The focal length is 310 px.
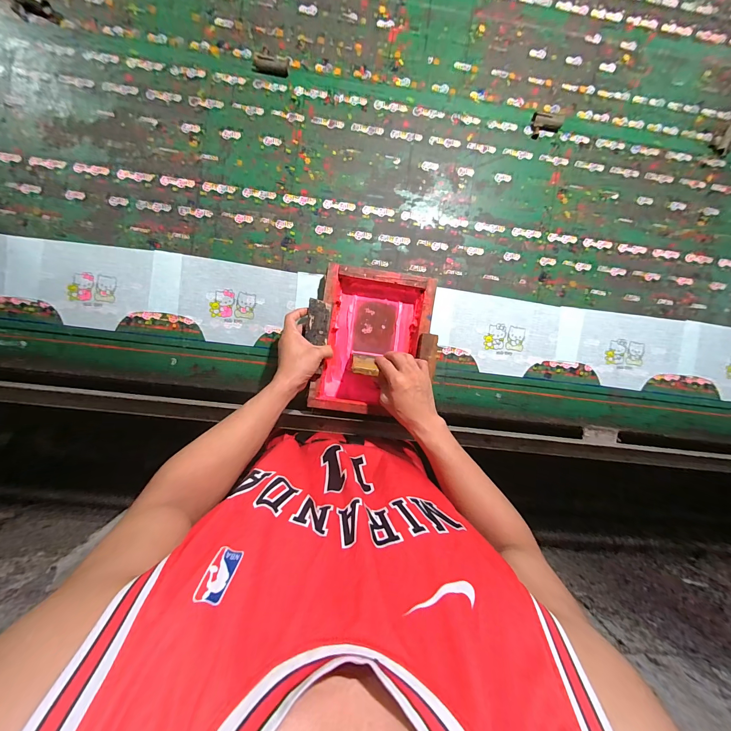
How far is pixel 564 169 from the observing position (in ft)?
2.064

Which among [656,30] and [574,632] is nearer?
[574,632]

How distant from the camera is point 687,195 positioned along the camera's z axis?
64.7 cm

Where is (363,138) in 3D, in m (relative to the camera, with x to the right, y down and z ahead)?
(-0.003, -0.443, 0.606)

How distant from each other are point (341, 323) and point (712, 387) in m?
0.793

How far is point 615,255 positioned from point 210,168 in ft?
2.701

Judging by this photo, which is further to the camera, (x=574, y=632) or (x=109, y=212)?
(x=109, y=212)

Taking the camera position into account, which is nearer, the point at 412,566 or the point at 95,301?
the point at 412,566

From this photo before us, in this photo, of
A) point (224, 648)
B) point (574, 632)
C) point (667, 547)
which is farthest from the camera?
point (667, 547)

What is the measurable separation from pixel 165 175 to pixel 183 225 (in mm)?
99

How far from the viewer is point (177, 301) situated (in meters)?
0.588

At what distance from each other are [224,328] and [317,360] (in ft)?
0.701

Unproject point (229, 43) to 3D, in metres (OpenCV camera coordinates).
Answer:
(-0.258, -0.610, 0.588)

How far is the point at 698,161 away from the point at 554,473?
4.192ft

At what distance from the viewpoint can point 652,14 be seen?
0.633m

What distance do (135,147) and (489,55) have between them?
707mm

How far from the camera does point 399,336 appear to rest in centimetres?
61.8

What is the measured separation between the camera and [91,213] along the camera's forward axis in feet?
1.900

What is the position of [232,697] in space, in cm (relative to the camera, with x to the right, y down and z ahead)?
(-6.7, 16.8, 15.7)

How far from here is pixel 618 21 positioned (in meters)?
0.630

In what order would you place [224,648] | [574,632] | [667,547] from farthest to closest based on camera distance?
[667,547] → [574,632] → [224,648]

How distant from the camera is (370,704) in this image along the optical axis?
168 millimetres

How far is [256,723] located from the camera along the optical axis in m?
0.150
